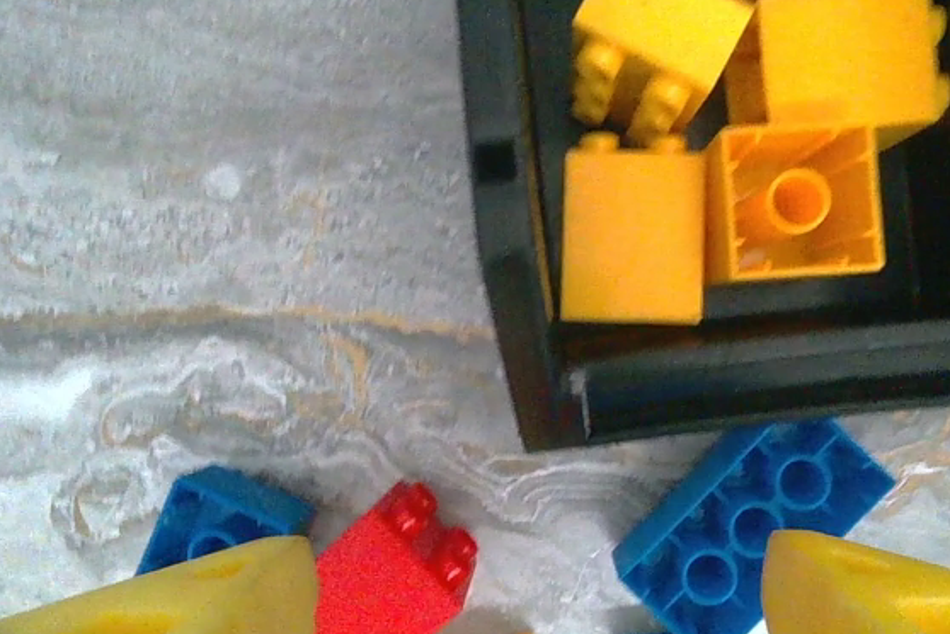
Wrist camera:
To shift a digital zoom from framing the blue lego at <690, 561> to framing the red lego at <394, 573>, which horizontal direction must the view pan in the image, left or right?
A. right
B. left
B
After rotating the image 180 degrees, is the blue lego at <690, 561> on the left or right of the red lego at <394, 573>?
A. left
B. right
A
